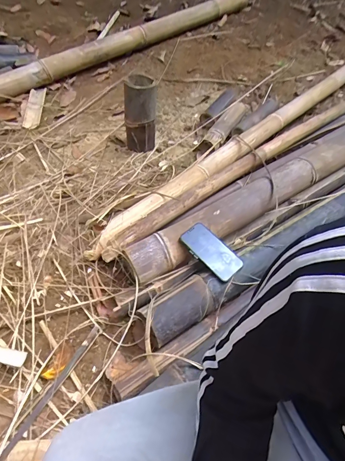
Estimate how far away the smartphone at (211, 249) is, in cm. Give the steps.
Edges: (187, 230), (234, 274)
Real size parallel to the image plane ≈ 14.6 cm
Apparent size = √((234 - 187)² + (274 - 230)²) = 64 px
Focal length ≈ 310 px
Distance from the camera = focal length · real size / apparent size = 310 · 14.6 / 64 = 70.7 cm
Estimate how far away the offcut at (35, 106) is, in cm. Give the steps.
Edges: (38, 89), (29, 129)
Real size parallel to the image plane ≈ 16.2 cm
Apparent size = √((38 - 29)² + (129 - 89)²) = 41 px
Distance from the camera = focal length · real size / apparent size = 310 · 16.2 / 41 = 122.5 cm
